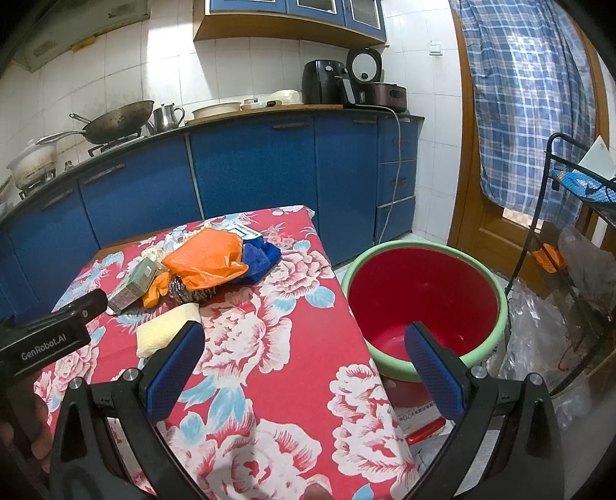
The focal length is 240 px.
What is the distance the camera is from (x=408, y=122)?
1087 millimetres

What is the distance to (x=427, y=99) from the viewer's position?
102.3 centimetres

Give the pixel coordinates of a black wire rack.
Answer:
[546,173]

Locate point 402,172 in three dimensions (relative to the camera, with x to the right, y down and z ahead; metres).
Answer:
(0.561, -0.477, 1.230)

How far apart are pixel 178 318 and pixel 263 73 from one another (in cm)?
135.2

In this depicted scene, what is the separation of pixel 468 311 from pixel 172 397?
438 millimetres

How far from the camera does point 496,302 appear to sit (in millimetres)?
246

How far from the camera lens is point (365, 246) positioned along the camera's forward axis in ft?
4.249

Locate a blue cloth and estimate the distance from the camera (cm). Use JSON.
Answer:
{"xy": [258, 257], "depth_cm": 31.2}

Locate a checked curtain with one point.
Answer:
(516, 96)

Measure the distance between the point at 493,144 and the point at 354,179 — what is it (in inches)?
31.09

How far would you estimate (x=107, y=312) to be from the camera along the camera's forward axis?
263mm

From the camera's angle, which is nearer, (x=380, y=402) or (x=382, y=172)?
(x=380, y=402)

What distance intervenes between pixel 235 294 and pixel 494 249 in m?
1.386

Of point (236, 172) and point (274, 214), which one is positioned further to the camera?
point (236, 172)

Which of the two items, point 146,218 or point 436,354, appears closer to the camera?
point 436,354

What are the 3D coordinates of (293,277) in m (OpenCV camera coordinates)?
(-0.017, 0.029, 0.310)

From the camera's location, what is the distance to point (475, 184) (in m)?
1.009

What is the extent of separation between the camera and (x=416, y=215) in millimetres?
1443

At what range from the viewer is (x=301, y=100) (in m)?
1.016
